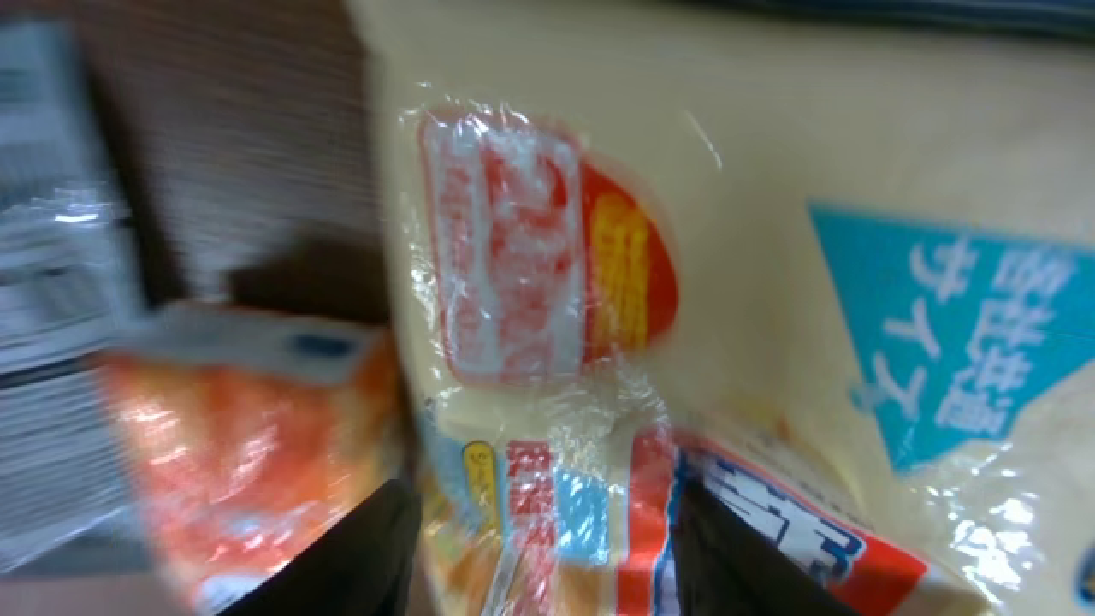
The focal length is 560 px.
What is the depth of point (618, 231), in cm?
9.4
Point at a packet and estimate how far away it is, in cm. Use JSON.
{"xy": [252, 392], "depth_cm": 9.9}
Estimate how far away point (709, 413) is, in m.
0.105
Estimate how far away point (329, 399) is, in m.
0.098
